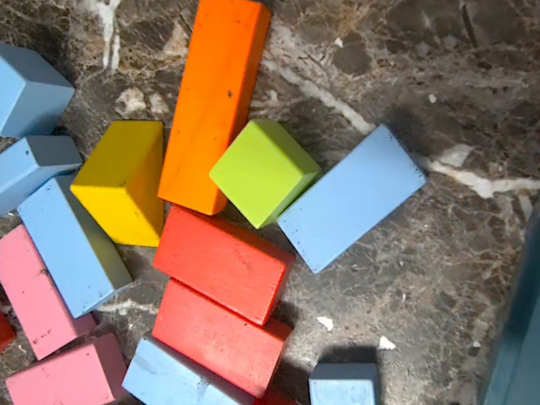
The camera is 0.198 meters above the table.
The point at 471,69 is 0.000 meters above the table.
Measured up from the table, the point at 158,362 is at 0.015 meters.
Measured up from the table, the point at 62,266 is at 0.016 meters.
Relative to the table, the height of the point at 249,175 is 0.029 meters.
